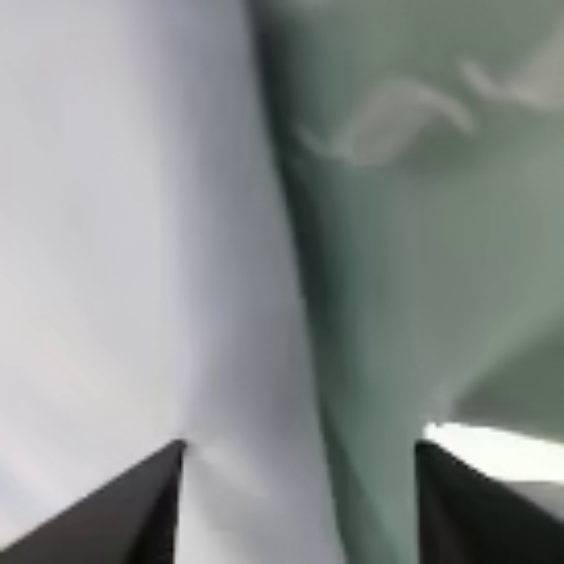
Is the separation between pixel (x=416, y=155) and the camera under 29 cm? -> yes
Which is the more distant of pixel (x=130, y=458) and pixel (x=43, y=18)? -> pixel (x=130, y=458)
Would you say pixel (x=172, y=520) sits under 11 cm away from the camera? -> no
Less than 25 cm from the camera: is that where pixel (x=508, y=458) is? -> yes
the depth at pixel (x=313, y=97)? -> 16.3 cm
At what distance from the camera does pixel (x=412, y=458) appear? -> 19.4 cm
